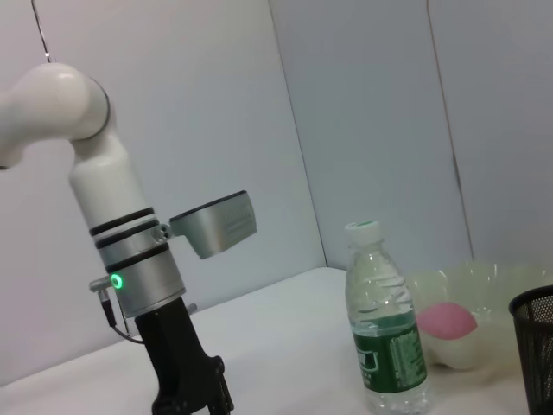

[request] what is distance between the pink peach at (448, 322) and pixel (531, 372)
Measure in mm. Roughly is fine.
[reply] approximately 138 mm
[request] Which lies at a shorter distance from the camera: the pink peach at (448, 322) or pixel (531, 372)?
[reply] pixel (531, 372)
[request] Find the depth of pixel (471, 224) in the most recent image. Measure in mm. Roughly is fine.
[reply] approximately 685 mm
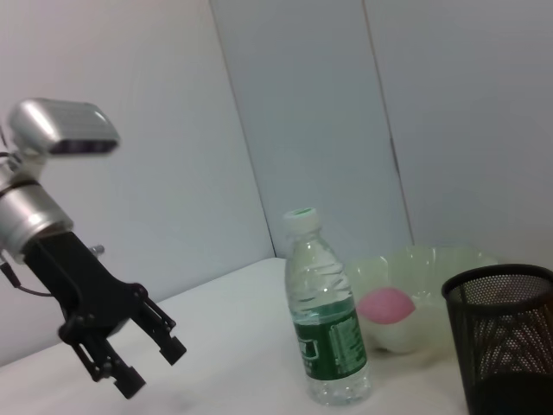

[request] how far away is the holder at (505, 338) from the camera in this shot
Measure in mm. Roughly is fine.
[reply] approximately 369 mm
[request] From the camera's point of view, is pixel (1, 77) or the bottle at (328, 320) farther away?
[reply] pixel (1, 77)
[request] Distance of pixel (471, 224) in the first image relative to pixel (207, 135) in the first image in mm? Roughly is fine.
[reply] approximately 482 mm
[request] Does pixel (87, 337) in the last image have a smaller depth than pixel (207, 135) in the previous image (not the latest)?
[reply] yes
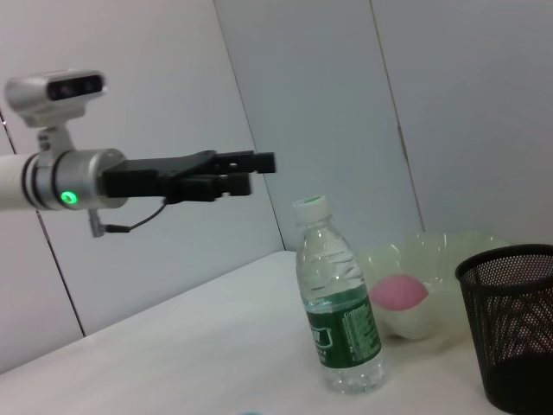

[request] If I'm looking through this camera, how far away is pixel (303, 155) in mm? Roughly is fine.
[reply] approximately 889 mm
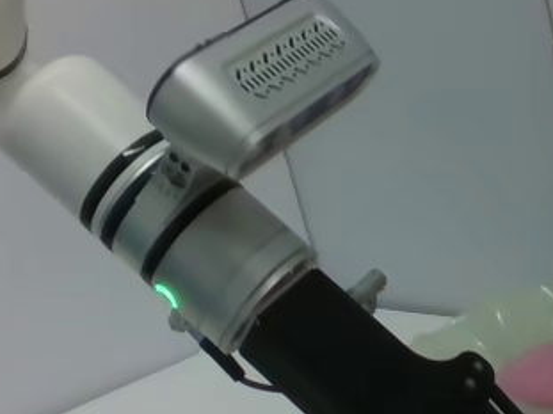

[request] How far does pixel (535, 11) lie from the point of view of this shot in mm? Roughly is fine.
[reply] approximately 693 mm
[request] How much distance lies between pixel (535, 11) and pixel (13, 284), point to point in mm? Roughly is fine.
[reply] approximately 484 mm
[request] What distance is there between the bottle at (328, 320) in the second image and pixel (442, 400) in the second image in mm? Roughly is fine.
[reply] approximately 115 mm
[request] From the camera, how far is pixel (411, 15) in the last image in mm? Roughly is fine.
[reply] approximately 803 mm
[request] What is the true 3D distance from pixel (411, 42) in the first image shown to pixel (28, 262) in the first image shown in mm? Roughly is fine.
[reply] approximately 644 mm
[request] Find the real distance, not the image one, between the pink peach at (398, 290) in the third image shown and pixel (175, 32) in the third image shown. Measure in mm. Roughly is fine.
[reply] approximately 638 mm
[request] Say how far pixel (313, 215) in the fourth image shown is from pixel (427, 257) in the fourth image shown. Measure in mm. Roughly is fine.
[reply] approximately 173 mm
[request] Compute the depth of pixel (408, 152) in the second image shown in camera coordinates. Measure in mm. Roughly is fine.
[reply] approximately 668 mm
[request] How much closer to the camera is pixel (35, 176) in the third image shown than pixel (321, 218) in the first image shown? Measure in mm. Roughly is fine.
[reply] 555 mm
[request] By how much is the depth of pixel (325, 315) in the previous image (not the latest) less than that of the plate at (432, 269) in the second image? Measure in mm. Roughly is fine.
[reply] 202 mm
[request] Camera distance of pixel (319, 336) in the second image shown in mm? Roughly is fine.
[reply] approximately 460 mm
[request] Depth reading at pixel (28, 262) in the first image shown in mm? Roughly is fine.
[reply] approximately 808 mm
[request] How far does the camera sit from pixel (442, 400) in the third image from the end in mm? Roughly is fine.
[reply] approximately 448 mm
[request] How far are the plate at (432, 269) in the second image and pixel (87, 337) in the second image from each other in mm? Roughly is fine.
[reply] approximately 418 mm
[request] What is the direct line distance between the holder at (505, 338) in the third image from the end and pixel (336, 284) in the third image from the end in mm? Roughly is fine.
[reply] approximately 141 mm
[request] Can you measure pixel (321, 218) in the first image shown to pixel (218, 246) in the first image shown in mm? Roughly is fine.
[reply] approximately 601 mm
